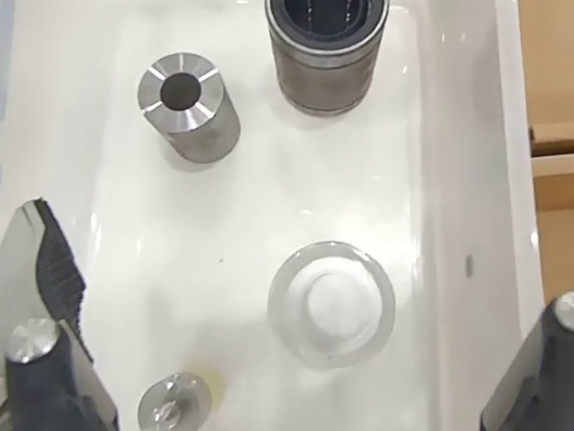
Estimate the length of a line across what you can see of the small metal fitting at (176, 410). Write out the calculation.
Real span ~ 2.5 cm
Edge pixels: (152, 385), (196, 430)
Apparent span = sqrt((196 - 152)**2 + (430 - 385)**2) = 63 px
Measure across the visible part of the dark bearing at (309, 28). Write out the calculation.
Real span ~ 4.8 cm
Edge pixels: (266, 18), (380, 46)
Apparent span = sqrt((380 - 266)**2 + (46 - 18)**2) = 117 px
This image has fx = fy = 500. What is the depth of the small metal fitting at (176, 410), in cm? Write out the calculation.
Distance = focal length * real span / apparent span = 500 * 2.5 / 63 = 19.8 cm
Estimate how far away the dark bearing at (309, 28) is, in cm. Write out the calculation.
Distance = focal length * real span / apparent span = 500 * 4.8 / 117 = 20.5 cm
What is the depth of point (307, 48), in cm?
19.8
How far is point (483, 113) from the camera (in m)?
0.187
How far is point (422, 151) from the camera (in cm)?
25.9
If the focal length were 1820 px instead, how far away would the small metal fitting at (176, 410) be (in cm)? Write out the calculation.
Distance = focal length * real span / apparent span = 1820 * 2.5 / 63 = 72.2 cm
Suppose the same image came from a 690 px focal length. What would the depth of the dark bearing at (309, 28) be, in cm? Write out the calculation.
Distance = focal length * real span / apparent span = 690 * 4.8 / 117 = 28.3 cm
